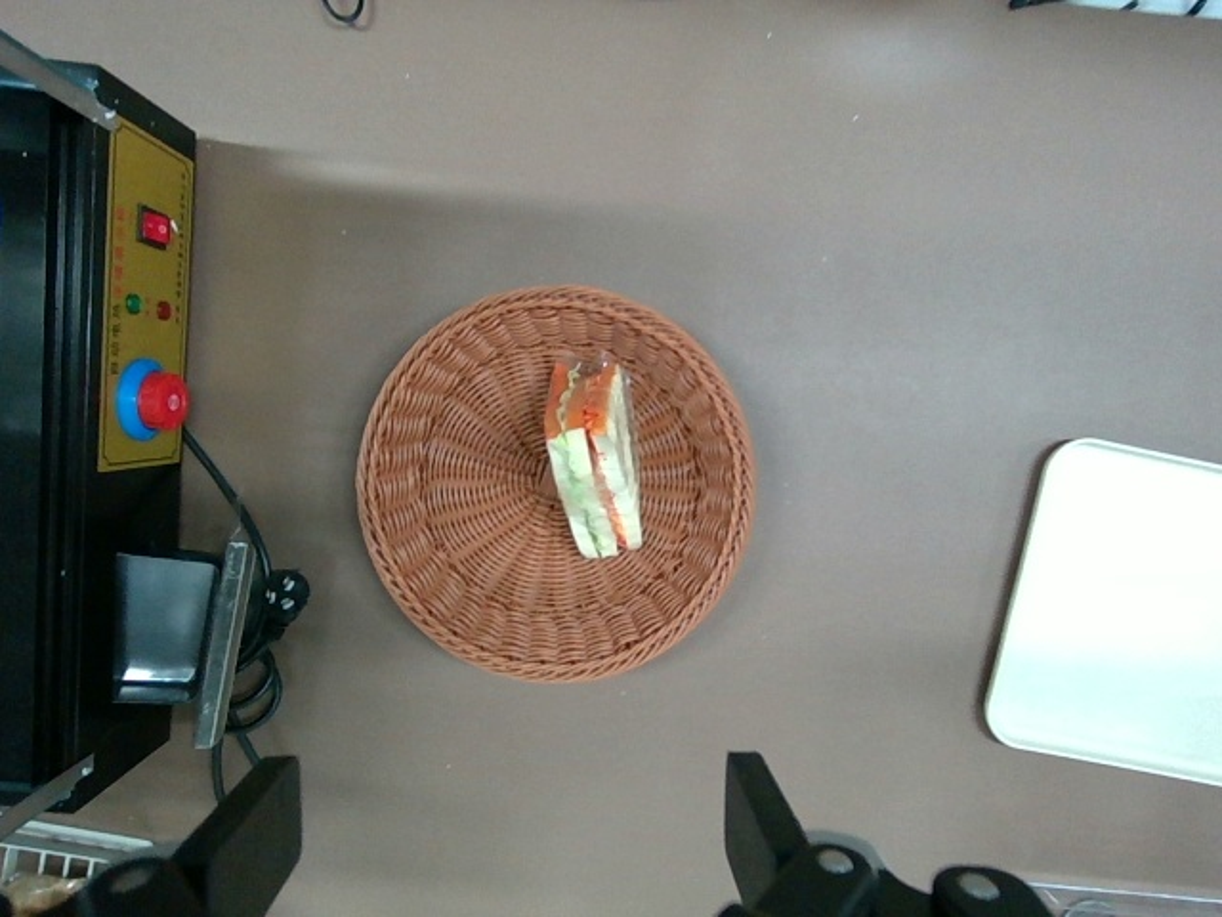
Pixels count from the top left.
The z-distance from the camera to the cream tray at (1117, 612) is 61.1 cm.
The width across the round reddish-brown wicker basket at (442, 478) works out to 29.2 cm.
The real-world distance between the round reddish-brown wicker basket at (442, 478) and the sandwich at (590, 459) is approximately 15.5 cm.
